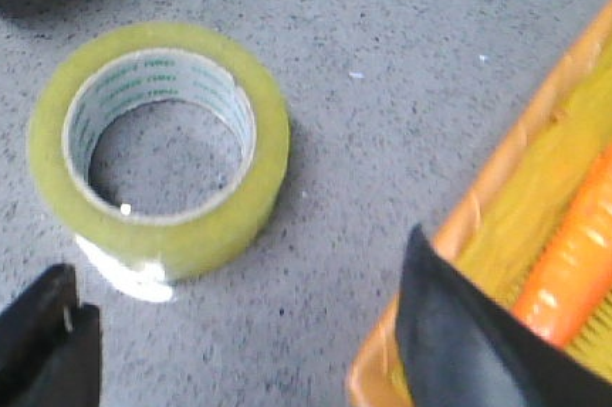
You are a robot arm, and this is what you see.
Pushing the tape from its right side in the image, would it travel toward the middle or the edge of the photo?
the edge
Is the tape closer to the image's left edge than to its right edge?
yes
